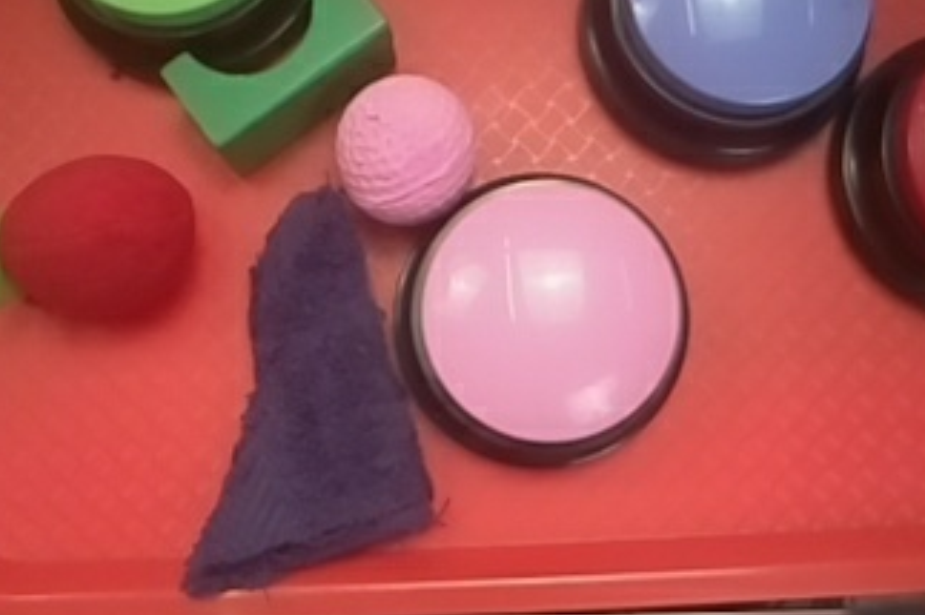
If you stood in front of the camera, facing it, which way, right or left, would you turn your head to look straight at the green block at (282,70)? -> right
Suppose the camera were aimed squarely at the pink button at (542,316). Which way, right or left, should it pan to center the green block at (282,70)? -> left
Suppose a half-photo thumbnail must include the part of the purple cloth at (310,407). Which half, left or right, should it show? -> left
If the purple cloth at (310,407) were knocked straight sideways toward the closer of the photo's left and right edges, which edge would it head for, right or left? -> left
